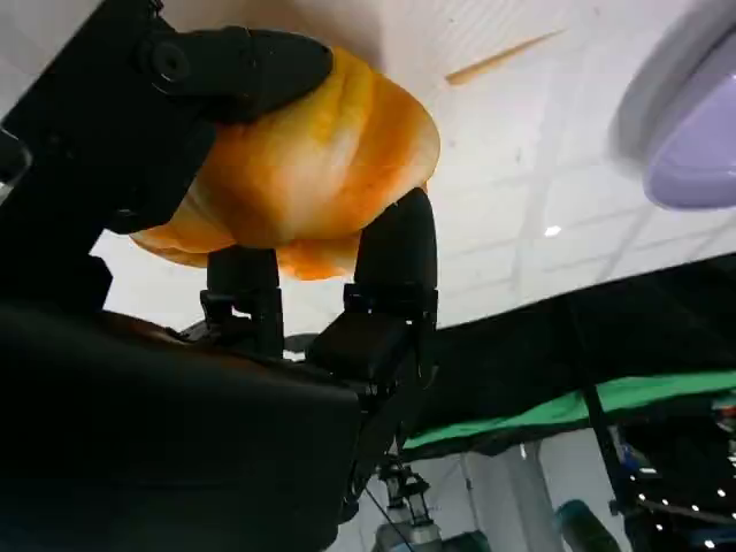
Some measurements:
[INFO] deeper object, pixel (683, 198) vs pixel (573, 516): pixel (573, 516)
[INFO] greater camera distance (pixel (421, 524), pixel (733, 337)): pixel (421, 524)
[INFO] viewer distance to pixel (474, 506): 1.600 metres
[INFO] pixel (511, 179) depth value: 0.251 metres
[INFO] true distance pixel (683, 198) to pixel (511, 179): 0.104 metres
